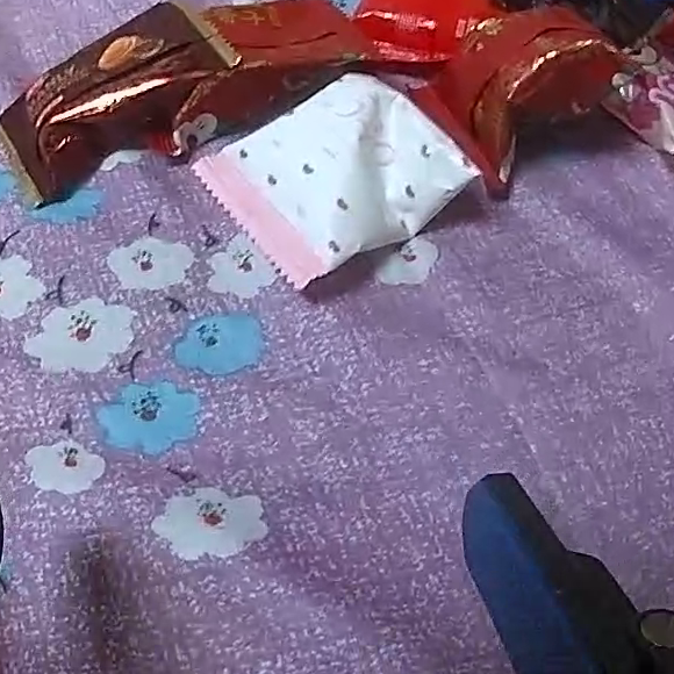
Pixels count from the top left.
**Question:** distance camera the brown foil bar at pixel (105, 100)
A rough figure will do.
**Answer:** 20 cm.

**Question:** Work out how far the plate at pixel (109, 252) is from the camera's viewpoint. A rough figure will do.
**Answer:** Not in frame.

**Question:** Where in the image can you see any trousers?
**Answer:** No trousers visible.

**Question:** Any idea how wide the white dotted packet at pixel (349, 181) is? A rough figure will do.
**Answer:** 6 cm.

